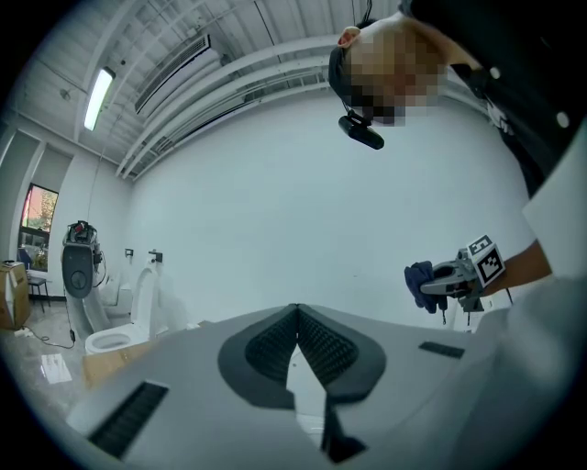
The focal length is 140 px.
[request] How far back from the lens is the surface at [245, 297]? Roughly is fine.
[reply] 751 mm
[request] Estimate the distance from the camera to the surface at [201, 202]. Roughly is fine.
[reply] 1003 mm
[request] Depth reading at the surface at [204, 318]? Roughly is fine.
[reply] 805 mm
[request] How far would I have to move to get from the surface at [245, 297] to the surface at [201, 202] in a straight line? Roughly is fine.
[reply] 841 mm
